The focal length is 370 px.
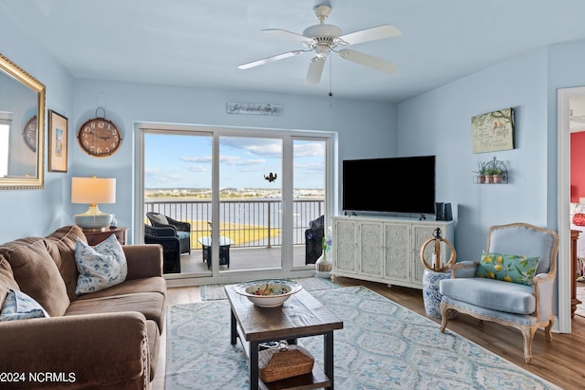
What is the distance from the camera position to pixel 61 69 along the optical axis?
3623 mm

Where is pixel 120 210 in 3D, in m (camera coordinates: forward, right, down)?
(4.23, -1.99, 0.18)

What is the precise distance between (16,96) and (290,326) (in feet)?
8.01

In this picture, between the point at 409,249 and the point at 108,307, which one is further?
the point at 409,249

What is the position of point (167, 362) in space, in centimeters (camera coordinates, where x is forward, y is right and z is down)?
(259, -88, 118)

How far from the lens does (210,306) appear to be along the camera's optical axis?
374 cm

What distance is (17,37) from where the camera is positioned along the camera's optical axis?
105 inches

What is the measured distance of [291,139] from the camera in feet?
16.4

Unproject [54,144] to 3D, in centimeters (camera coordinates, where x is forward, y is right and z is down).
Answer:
(340, -220, -47)

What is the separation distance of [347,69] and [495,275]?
2.39m

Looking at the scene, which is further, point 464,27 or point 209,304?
point 209,304

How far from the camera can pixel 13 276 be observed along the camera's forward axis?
1.97m

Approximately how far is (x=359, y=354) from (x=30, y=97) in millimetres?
3138

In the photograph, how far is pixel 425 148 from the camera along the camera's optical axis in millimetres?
4742

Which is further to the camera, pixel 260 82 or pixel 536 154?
pixel 260 82

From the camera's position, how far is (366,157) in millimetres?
5199

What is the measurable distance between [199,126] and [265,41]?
184cm

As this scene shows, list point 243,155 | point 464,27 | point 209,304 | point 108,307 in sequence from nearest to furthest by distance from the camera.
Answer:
point 108,307
point 464,27
point 209,304
point 243,155

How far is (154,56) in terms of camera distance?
3.38 metres

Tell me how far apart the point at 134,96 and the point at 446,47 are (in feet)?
11.0

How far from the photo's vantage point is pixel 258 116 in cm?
467

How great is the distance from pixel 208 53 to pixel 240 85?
1068mm

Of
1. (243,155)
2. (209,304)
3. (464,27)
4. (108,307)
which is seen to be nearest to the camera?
(108,307)
